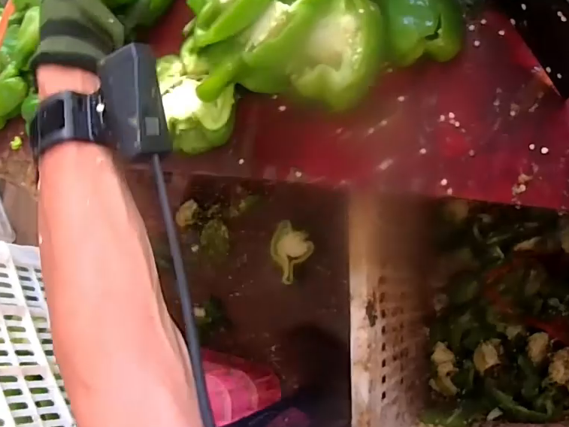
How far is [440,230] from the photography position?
58.7cm

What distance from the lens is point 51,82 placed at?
0.264 m

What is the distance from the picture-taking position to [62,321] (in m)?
0.214

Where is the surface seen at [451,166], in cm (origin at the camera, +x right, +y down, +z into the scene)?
(11.4, -3.3, 30.2)

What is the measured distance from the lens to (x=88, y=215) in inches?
9.37

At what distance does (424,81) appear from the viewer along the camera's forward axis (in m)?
0.322

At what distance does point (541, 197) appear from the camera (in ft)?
0.897

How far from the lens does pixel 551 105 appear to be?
10.74 inches

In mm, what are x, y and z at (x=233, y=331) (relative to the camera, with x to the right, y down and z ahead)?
(-91, 200, 774)

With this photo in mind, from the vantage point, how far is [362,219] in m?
0.403

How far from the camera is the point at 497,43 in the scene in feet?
0.970

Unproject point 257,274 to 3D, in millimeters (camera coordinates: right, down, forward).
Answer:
(-46, 102, 776)

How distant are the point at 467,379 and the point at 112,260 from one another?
0.469 m
